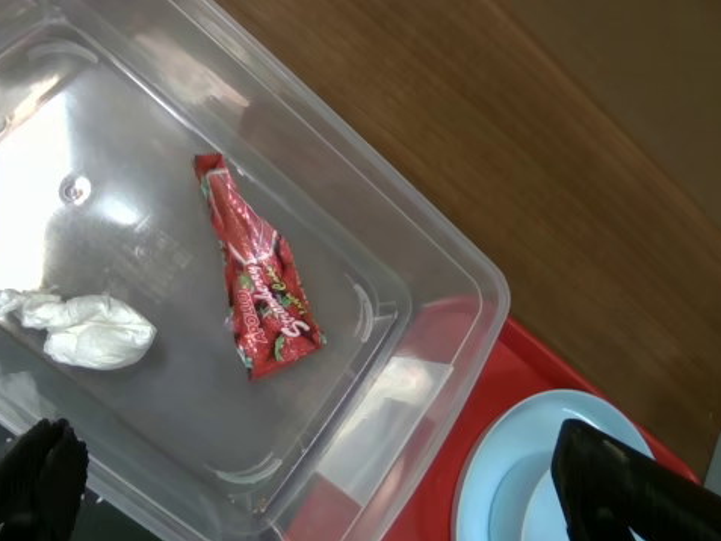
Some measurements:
What distance is the spot at pixel column 693, row 476 from the camera at? I need it in cm.
Answer: 41 cm.
Compute the norm of the vector from the spot at pixel column 360, row 23 to the spot at pixel column 428, row 154. I need it in cm.
Answer: 11 cm.
Depth to the spot at pixel column 203, row 204, please. I need it in cm.
Answer: 30 cm.
Work out whether the spot at pixel column 52, row 470 or the spot at pixel column 428, row 154 is the more distant one.
Answer: The spot at pixel column 428, row 154.
Find the depth of the spot at pixel column 80, row 260. I need it in cm.
Answer: 27 cm.
Could you work out the distance between the spot at pixel column 585, row 138 and the spot at pixel column 693, row 476? I need it in cm.
Answer: 29 cm.
Quick one: depth of the spot at pixel column 585, row 138? I need it in cm.
Answer: 45 cm.
